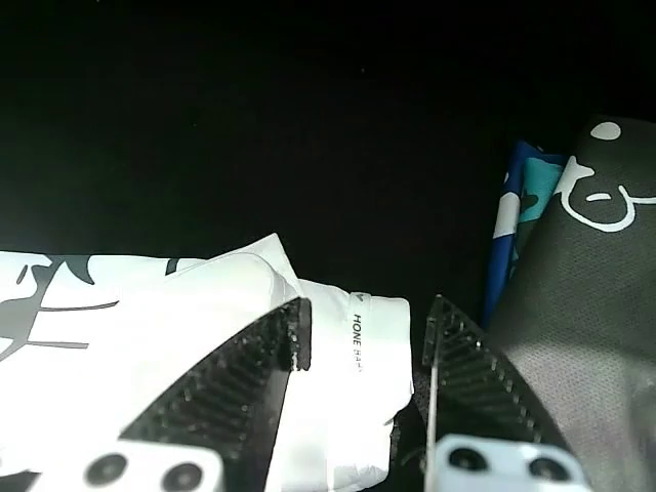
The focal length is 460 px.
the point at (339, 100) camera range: 24.0 cm.
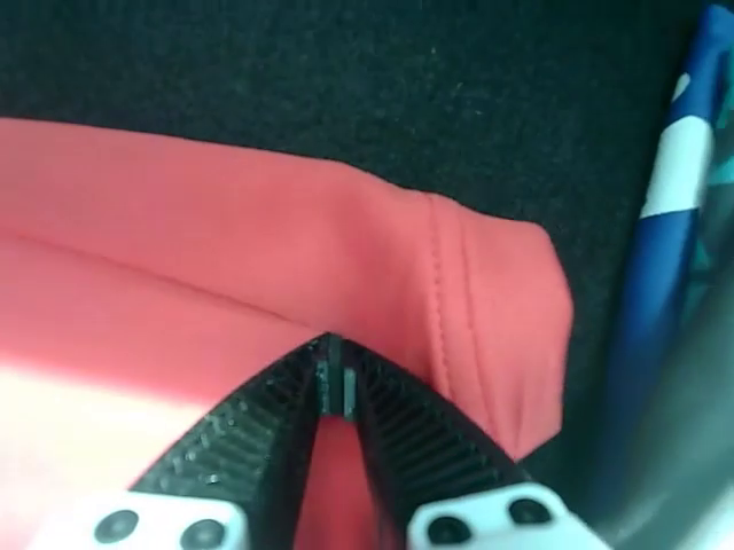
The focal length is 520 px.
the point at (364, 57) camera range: 12.9 cm.
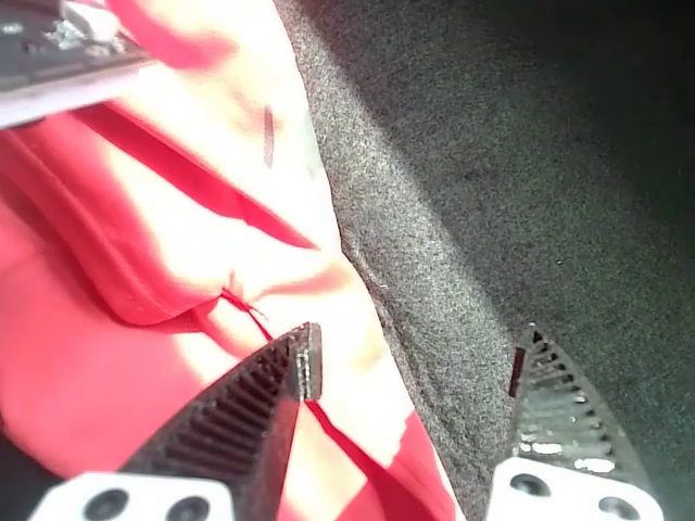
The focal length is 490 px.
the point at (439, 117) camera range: 21.4 cm.
